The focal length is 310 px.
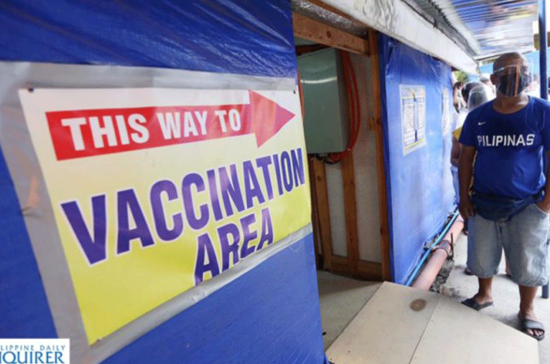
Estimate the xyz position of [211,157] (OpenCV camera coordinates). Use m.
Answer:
(-0.19, -0.07, 0.92)

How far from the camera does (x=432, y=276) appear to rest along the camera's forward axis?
2.55 metres

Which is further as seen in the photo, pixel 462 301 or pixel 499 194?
pixel 462 301

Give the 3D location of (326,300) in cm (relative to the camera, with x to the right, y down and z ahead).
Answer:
(39, 89, 229)

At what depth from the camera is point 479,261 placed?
209 centimetres

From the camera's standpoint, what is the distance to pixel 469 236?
2.16m

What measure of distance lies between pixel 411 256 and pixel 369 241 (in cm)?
48

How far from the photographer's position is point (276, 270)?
120 cm

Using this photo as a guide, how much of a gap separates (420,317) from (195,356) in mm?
1575

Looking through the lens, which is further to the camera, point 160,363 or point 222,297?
point 222,297

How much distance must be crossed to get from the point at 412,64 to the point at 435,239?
1852 millimetres

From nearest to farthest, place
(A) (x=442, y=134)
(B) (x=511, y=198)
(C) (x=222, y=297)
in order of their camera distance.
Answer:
(C) (x=222, y=297) < (B) (x=511, y=198) < (A) (x=442, y=134)

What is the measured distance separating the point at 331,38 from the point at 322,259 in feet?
6.10

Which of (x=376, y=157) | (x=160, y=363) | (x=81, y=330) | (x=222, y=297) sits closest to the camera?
(x=81, y=330)

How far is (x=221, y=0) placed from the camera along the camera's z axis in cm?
97

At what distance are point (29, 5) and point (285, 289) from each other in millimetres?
1140

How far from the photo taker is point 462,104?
456cm

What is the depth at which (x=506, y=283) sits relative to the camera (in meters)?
2.59

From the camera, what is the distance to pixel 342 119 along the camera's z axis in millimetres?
2320

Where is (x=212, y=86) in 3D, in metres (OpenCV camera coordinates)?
(-0.19, -0.28, 0.93)

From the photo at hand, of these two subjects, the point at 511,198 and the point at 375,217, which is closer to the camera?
the point at 511,198

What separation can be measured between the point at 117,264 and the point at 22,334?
8.0 inches

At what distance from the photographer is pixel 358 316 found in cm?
200
